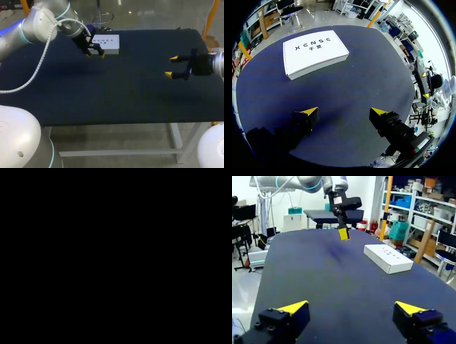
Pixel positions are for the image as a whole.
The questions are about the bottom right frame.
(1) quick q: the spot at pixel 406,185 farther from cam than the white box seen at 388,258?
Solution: yes
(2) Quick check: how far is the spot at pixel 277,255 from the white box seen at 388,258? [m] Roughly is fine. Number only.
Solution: 0.49
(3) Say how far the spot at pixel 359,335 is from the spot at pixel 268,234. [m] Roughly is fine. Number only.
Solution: 2.13
